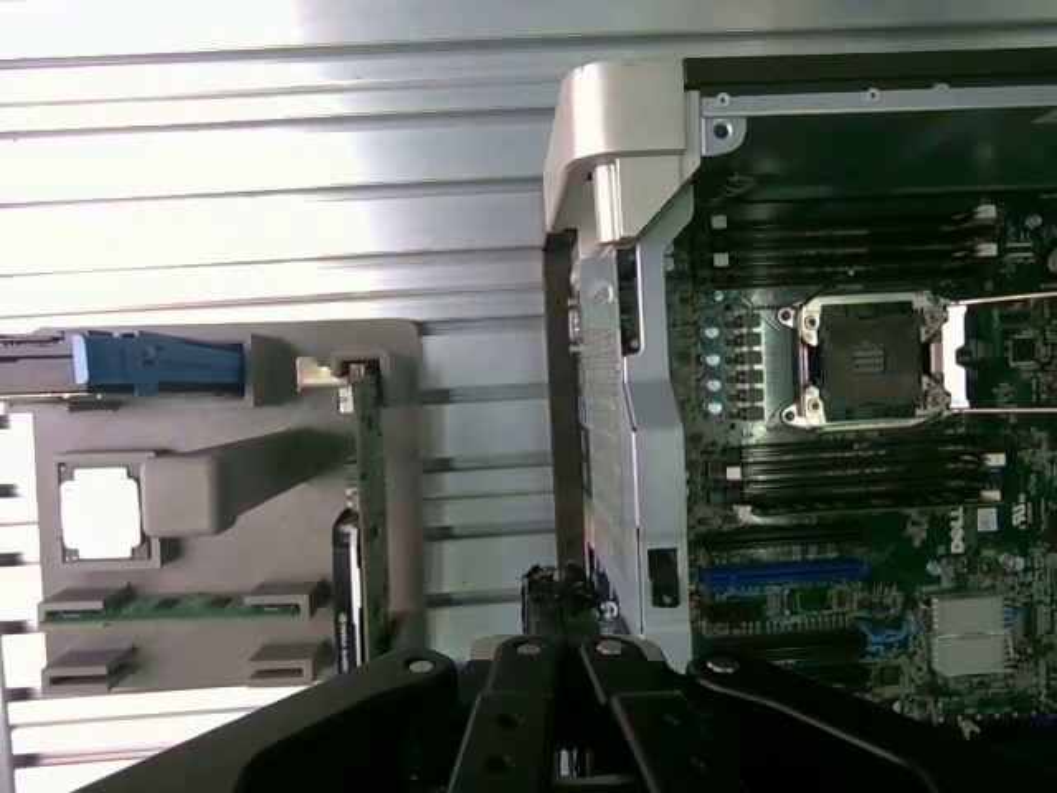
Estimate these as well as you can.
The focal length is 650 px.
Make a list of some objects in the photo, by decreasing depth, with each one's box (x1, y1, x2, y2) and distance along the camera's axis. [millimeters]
gray foam tray: [33, 321, 424, 691]; 372 mm
green expansion card: [667, 195, 1057, 732]; 363 mm
open desktop computer chassis: [545, 50, 1057, 732]; 360 mm
green expansion card: [332, 363, 391, 671]; 299 mm

